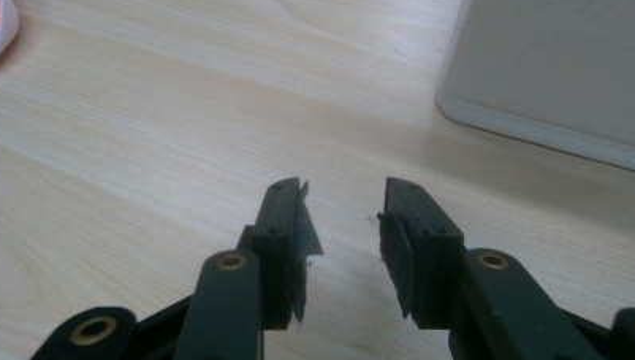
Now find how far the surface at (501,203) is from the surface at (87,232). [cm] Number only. 16.3
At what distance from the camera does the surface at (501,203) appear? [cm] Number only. 13.3
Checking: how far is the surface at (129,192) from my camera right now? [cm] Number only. 14.4
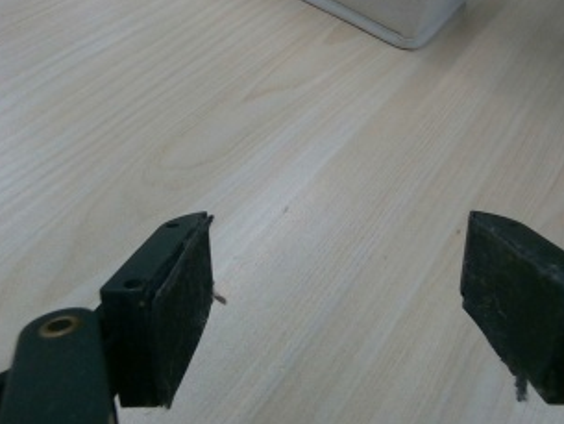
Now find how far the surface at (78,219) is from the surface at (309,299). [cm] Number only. 12.3
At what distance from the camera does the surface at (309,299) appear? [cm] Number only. 19.3
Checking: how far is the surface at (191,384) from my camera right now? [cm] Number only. 17.2
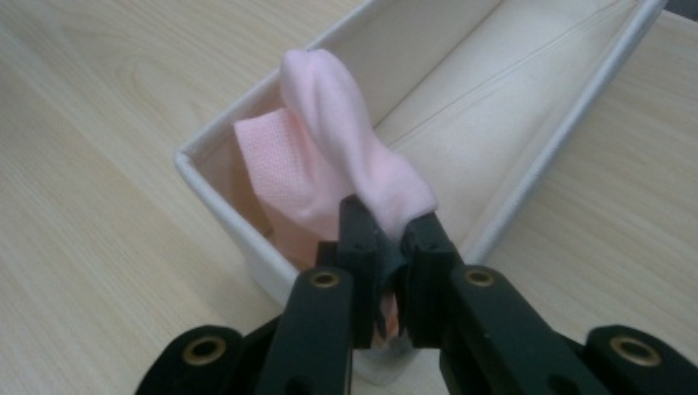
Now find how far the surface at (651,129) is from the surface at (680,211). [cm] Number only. 6.7
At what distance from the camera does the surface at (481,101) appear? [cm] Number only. 24.2
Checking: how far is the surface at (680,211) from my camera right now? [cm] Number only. 22.8
